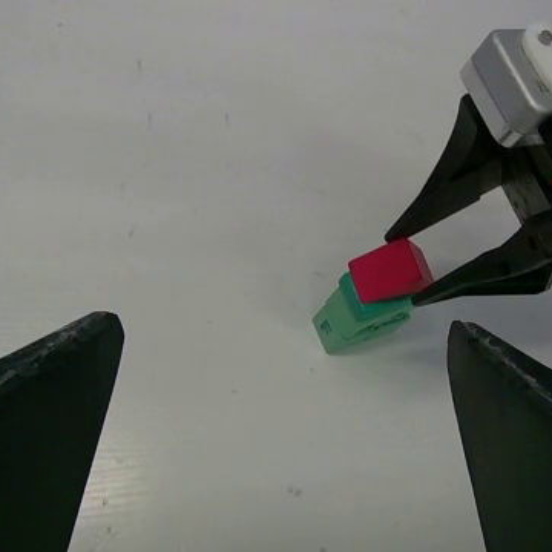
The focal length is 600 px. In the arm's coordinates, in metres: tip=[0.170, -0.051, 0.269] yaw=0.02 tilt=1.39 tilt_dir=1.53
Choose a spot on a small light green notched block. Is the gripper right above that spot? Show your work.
Small light green notched block: at (347, 322)
Going straight down, the gripper lands at: (156, 482)
Gap right in the picture ≈ 0.107 m
Gap up in the picture ≈ 0.101 m
Picture right, in the arm's axes = (cos(yaw), sin(yaw)) = (cos(0.02), sin(0.02)) = (1.000, 0.020)
Picture up, in the arm's axes = (-sin(yaw), cos(yaw)) = (-0.020, 1.000)
Move = gap right × picture right + gap up × picture up = 0.107 × (1.000, 0.020) + 0.101 × (-0.020, 1.000) = (0.105, 0.103) m
Target = tip + move = (0.170, -0.051) + (0.105, 0.103) = (0.275, 0.052) m
Length of the move = √(0.105² + 0.103²) = 0.147 m
Lined up (within 0.02 m)? 0.147 ≥ 0.02, so no
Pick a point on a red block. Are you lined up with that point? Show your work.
Red block: at (394, 272)
Going straight down, the gripper lands at: (156, 482)
Gap right in the picture ≈ 0.118 m
Gap up in the picture ≈ 0.117 m
Picture right, in the arm's axes = (cos(yaw), sin(yaw)) = (cos(0.02), sin(0.02)) = (1.000, 0.020)
Picture up, in the arm's axes = (-sin(yaw), cos(yaw)) = (-0.020, 1.000)
Move = gap right × picture right + gap up × picture up = 0.118 × (1.000, 0.020) + 0.117 × (-0.020, 1.000) = (0.116, 0.119) m
Target = tip + move = (0.170, -0.051) + (0.116, 0.119) = (0.286, 0.068) m
Length of the move = √(0.116² + 0.119²) = 0.166 m
Lined up (within 0.02 m)? 0.166 ≥ 0.02, so no
